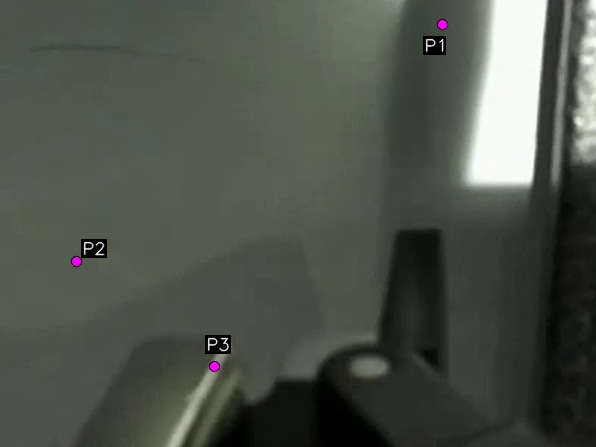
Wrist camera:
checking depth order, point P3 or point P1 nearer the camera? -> Point P3
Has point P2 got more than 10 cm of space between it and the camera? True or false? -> True
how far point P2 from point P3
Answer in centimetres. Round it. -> 10 cm
